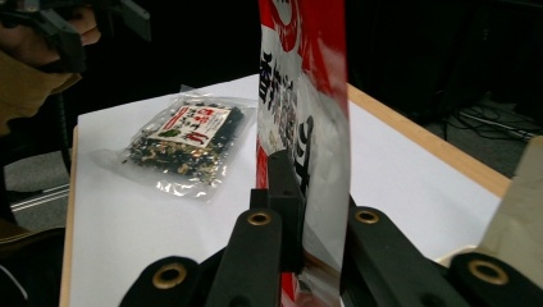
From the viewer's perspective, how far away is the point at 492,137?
154.9 cm

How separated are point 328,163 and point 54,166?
1820 mm

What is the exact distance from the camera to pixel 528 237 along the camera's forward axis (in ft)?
0.70

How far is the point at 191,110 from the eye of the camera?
515 millimetres

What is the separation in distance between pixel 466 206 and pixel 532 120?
188.1 centimetres

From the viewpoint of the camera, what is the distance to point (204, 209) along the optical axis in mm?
361

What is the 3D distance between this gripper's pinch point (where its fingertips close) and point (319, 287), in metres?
0.05

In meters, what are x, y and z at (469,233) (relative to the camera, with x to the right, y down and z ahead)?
(0.233, 0.094, 0.324)

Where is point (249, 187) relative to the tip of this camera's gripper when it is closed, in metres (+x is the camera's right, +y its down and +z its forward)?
(-0.040, 0.041, 0.277)

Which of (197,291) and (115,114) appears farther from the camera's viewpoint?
(115,114)

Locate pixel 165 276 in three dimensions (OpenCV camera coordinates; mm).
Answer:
(-21, 24, 54)

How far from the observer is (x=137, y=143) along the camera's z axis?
0.44 meters

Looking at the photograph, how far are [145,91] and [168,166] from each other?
87.2 centimetres

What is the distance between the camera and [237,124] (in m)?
0.49

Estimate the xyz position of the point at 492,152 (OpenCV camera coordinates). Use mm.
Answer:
(1161, -3, 1449)

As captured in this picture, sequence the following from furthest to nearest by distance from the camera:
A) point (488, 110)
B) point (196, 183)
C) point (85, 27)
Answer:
point (488, 110) → point (196, 183) → point (85, 27)

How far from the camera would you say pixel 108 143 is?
0.47 metres

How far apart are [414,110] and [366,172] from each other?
1426 millimetres

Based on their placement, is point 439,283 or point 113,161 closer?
point 439,283

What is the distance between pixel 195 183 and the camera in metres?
0.38

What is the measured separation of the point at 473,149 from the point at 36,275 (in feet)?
5.88

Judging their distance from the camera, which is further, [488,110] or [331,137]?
[488,110]

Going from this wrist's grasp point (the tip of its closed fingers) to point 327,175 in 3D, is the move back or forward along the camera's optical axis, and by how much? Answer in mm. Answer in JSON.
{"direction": "back", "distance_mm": 49}

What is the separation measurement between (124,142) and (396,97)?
1578mm

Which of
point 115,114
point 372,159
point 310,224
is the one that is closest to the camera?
point 310,224

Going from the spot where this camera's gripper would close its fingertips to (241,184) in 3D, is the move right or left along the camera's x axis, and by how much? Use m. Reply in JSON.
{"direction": "left", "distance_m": 0.051}

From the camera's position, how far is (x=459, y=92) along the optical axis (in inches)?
62.12
